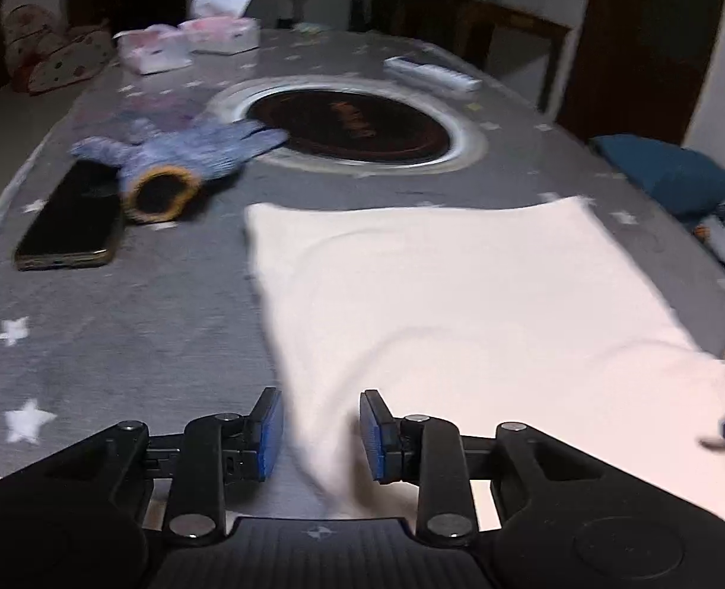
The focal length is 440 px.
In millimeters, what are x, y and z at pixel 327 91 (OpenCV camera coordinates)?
(-43, -269, 540)

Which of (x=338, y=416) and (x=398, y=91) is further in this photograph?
(x=398, y=91)

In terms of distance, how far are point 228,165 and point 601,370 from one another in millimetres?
282

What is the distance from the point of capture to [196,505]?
0.065 meters

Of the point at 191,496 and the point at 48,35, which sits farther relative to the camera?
the point at 48,35

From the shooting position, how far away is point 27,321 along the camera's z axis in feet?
0.637

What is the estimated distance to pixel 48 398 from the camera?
165 mm

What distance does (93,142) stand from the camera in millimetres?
287

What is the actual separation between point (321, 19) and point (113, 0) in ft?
7.104

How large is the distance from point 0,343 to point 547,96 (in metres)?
2.808

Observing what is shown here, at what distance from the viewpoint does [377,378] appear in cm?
19.9

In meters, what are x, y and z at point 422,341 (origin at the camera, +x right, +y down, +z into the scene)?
(0.030, 0.024, 0.221)

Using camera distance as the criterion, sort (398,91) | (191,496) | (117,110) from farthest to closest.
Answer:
(398,91) > (117,110) > (191,496)

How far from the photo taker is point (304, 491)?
0.162 metres

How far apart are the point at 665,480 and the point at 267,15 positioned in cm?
489.2

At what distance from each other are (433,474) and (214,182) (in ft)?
0.988

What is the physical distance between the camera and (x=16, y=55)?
242.8 cm

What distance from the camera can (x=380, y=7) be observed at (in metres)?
3.754

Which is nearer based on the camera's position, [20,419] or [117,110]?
[20,419]

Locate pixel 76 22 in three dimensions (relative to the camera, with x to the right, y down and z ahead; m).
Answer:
(-2.504, -2.478, 2.771)

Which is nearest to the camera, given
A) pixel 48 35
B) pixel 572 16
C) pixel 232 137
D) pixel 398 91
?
pixel 232 137

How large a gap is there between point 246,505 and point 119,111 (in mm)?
471

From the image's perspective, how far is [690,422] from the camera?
200 millimetres
